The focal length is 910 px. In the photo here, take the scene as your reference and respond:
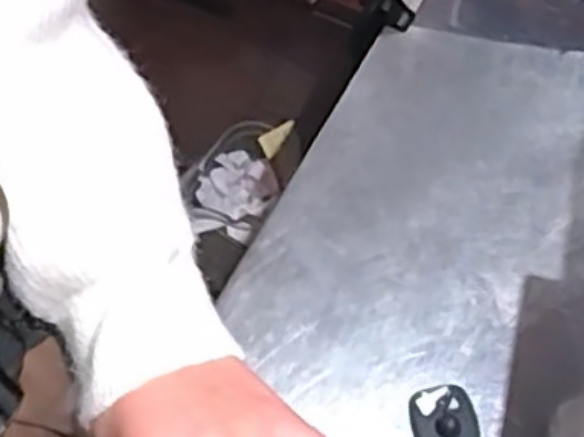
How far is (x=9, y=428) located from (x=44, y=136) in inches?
5.12

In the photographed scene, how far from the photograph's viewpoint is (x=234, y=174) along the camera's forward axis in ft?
4.392

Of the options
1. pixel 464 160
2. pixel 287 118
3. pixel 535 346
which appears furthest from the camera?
pixel 287 118

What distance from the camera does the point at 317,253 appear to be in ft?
2.174

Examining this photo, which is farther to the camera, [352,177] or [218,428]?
[352,177]

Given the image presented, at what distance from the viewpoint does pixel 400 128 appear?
0.711 m

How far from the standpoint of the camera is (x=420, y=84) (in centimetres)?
73.0

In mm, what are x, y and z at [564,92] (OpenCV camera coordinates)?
(216, -100, 721)

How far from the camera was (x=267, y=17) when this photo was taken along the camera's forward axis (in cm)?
113.6

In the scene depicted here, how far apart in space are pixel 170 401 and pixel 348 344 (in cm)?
27.9

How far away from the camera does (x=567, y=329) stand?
2.066 feet

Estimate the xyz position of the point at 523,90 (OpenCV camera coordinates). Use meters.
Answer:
(0.183, -0.101, 0.722)

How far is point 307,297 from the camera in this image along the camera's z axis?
25.43 inches

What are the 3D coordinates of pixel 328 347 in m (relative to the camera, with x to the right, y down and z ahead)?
(0.025, 0.089, 0.628)

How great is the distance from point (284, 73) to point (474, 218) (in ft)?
1.964

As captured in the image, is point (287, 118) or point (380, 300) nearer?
point (380, 300)

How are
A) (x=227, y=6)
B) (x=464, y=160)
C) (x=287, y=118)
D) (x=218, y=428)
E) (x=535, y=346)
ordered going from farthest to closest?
(x=287, y=118)
(x=227, y=6)
(x=464, y=160)
(x=535, y=346)
(x=218, y=428)

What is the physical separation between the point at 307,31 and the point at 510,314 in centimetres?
59.7

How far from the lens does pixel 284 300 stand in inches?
25.42

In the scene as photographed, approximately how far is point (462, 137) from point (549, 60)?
10.7 cm

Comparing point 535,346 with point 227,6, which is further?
point 227,6

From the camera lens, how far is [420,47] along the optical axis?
0.745 m

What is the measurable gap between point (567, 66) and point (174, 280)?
0.456 meters
